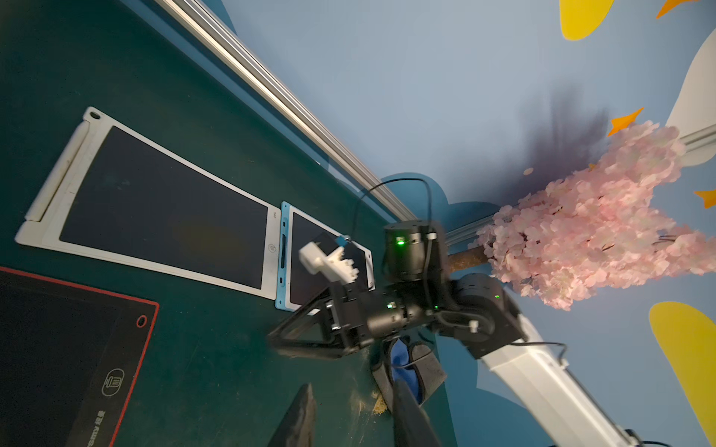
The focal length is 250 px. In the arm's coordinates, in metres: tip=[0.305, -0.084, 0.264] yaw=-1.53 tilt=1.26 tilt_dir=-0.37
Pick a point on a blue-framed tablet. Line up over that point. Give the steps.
Blue-framed tablet: pixel (295, 232)
Where the gripper would land: (139, 402)
Offset right in the image ≈ 0.132 m
Offset up in the image ≈ 0.241 m
Image right, in the arm's axes = (cos(yaw), sin(yaw)) = (cos(-1.53), sin(-1.53)) = (0.041, -0.999)
Image up, in the arm's axes = (-sin(yaw), cos(yaw)) = (0.999, 0.041)
Move = offset right * image right + offset up * image up = 0.132 * (0.041, -0.999) + 0.241 * (0.999, 0.041) = (0.246, -0.122) m
Goal = tip + move = (0.305, -0.084) + (0.246, -0.122) = (0.551, -0.206) m
Distance to move = sqrt(0.246^2 + (-0.122)^2) = 0.275 m
Lined up before moving (within 0.02 m)? 0.275 >= 0.02, so no
